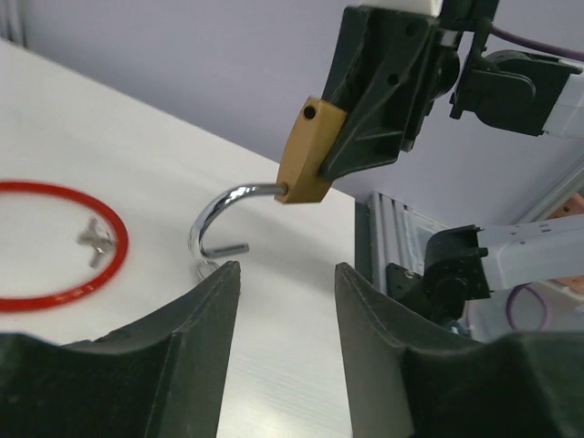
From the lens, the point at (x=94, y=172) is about 0.461 m away.
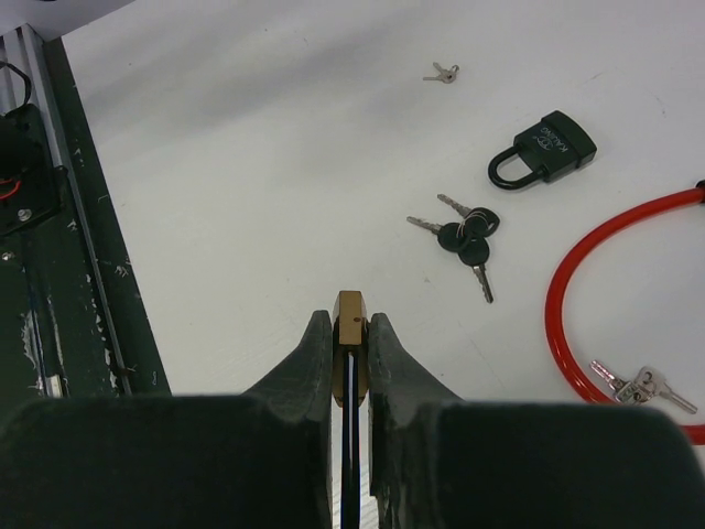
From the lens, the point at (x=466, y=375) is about 0.332 m away.
